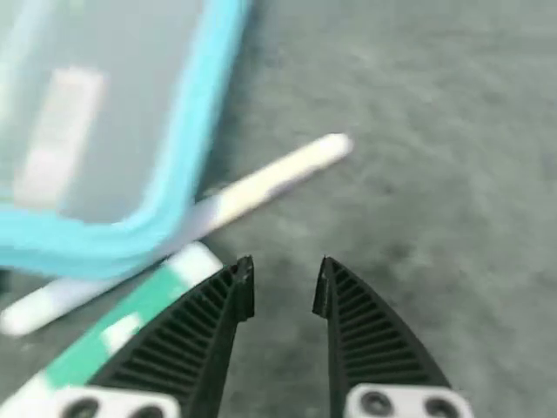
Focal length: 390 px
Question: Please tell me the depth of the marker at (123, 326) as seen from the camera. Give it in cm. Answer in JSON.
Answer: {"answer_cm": 13.7}

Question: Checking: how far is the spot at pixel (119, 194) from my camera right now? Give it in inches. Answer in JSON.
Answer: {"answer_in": 5.9}

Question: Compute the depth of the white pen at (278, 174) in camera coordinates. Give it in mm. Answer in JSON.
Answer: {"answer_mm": 165}

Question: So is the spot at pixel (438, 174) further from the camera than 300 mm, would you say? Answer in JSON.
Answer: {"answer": false}

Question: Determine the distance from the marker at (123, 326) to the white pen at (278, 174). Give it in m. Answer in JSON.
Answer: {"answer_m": 0.082}

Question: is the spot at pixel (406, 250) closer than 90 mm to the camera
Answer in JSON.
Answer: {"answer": false}

